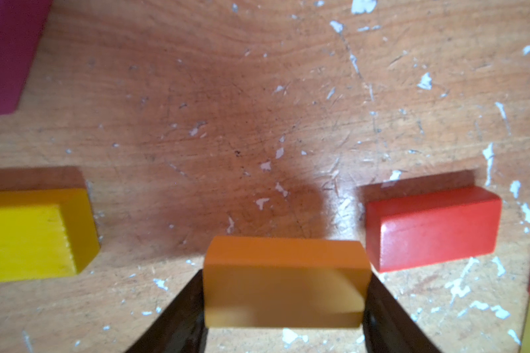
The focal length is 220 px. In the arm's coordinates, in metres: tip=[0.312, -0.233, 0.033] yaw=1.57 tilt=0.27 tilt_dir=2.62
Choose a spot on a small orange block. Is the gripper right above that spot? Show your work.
Small orange block: at (284, 280)
Going straight down, the gripper lands at: (284, 279)
Offset right in the picture ≈ -0.002 m
Offset up in the picture ≈ 0.012 m
Picture right, in the arm's axes = (cos(yaw), sin(yaw)) = (cos(1.57), sin(1.57)) = (0.001, 1.000)
Picture up, in the arm's axes = (-sin(yaw), cos(yaw)) = (-1.000, 0.001)
Move = offset right × picture right + offset up × picture up = -0.002 × (0.001, 1.000) + 0.012 × (-1.000, 0.001) = (-0.012, -0.002) m
Target = tip + move = (0.312, -0.233) + (-0.012, -0.002) = (0.300, -0.235) m
Length of the move = √((-0.012)² + (-0.002)²) = 0.012 m
Lined up (within 0.02 m)? 0.012 < 0.02, so yes
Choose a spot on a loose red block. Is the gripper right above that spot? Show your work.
Loose red block: at (432, 227)
Going straight down, the gripper lands at: (284, 279)
Offset right in the picture ≈ 0.069 m
Offset up in the picture ≈ 0.017 m
Picture right, in the arm's axes = (cos(yaw), sin(yaw)) = (cos(1.57), sin(1.57)) = (0.001, 1.000)
Picture up, in the arm's axes = (-sin(yaw), cos(yaw)) = (-1.000, 0.001)
Move = offset right × picture right + offset up × picture up = 0.069 × (0.001, 1.000) + 0.017 × (-1.000, 0.001) = (-0.017, 0.069) m
Target = tip + move = (0.312, -0.233) + (-0.017, 0.069) = (0.295, -0.164) m
Length of the move = √((-0.017)² + 0.069²) = 0.071 m
Lined up (within 0.02 m)? 0.071 ≥ 0.02, so no
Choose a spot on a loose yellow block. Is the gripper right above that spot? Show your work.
Loose yellow block: at (21, 235)
Going straight down, the gripper lands at: (284, 279)
Offset right in the picture ≈ -0.096 m
Offset up in the picture ≈ 0.026 m
Picture right, in the arm's axes = (cos(yaw), sin(yaw)) = (cos(1.57), sin(1.57)) = (0.001, 1.000)
Picture up, in the arm's axes = (-sin(yaw), cos(yaw)) = (-1.000, 0.001)
Move = offset right × picture right + offset up × picture up = -0.096 × (0.001, 1.000) + 0.026 × (-1.000, 0.001) = (-0.026, -0.096) m
Target = tip + move = (0.312, -0.233) + (-0.026, -0.096) = (0.286, -0.329) m
Length of the move = √((-0.026)² + (-0.096)²) = 0.099 m
Lined up (within 0.02 m)? 0.099 ≥ 0.02, so no
